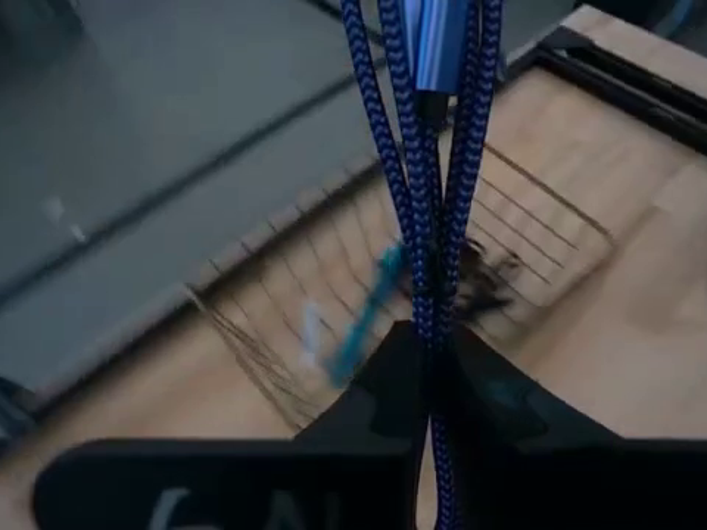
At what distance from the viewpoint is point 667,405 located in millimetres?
407

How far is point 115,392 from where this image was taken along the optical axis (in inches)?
18.19

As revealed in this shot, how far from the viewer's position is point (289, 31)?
2.26 metres

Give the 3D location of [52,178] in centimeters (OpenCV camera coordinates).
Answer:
(-109.0, -31.3, 181.5)

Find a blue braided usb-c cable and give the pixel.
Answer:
(426, 164)

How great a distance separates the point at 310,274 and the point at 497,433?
455mm

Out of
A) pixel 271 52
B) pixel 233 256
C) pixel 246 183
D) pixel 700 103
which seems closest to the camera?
pixel 233 256

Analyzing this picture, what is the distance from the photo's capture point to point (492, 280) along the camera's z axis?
1.598ft

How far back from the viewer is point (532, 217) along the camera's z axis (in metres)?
0.53

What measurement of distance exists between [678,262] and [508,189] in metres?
0.20

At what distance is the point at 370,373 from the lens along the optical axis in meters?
0.08

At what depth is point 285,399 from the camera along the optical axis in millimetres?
445

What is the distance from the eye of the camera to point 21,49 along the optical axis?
7.437 ft

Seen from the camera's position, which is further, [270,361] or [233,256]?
[233,256]

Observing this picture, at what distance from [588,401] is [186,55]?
7.492ft

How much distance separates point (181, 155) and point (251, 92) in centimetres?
42.1

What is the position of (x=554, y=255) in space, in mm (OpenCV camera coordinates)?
(219, -10, 501)

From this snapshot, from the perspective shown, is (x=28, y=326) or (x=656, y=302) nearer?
(x=656, y=302)
